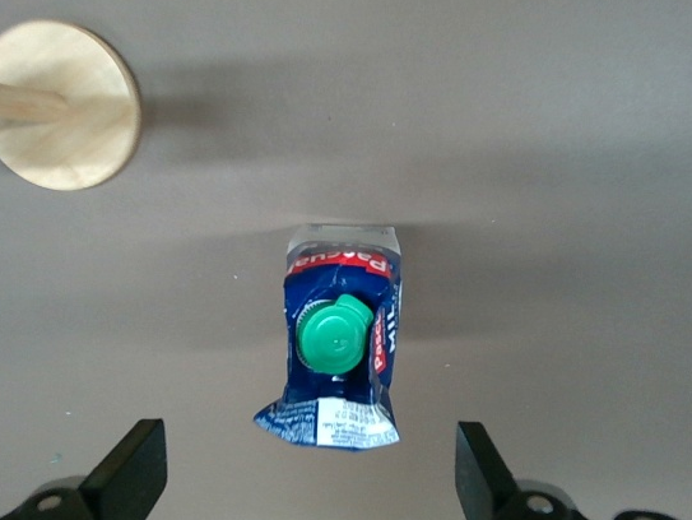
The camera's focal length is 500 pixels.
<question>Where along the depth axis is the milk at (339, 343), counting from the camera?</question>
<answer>around 212 millimeters</answer>
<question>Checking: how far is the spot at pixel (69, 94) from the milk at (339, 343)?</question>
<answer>around 304 millimeters</answer>
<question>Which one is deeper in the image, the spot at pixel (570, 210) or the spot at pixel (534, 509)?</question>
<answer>the spot at pixel (570, 210)</answer>
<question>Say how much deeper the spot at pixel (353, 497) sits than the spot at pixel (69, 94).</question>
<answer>around 87 millimeters</answer>
